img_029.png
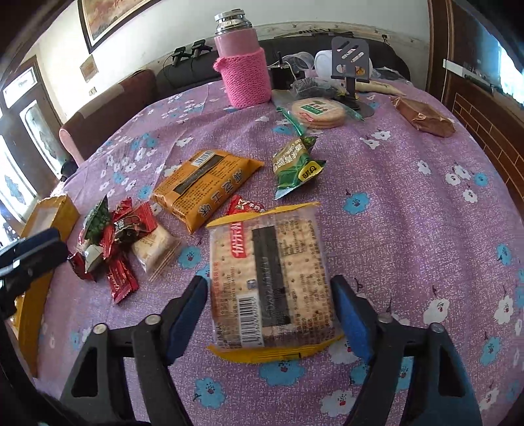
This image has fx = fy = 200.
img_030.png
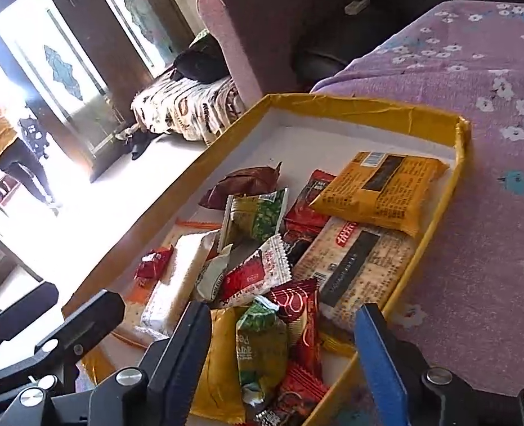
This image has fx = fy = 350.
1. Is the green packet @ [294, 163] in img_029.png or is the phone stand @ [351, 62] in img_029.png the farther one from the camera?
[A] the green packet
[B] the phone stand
B
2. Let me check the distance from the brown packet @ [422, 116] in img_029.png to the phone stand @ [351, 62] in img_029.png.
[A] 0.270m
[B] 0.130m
B
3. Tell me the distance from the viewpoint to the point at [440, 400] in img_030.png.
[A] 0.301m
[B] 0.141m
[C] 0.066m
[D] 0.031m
C
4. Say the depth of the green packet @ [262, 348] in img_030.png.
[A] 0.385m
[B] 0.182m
B
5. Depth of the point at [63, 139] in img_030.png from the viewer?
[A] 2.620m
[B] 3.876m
A
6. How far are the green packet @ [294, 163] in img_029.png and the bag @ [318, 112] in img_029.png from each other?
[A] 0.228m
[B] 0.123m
B
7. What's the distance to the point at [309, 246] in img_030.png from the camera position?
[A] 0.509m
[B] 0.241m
B
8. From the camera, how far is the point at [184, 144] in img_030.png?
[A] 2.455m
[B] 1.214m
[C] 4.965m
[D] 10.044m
A
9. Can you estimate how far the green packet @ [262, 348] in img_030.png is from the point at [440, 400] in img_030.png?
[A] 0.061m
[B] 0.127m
B
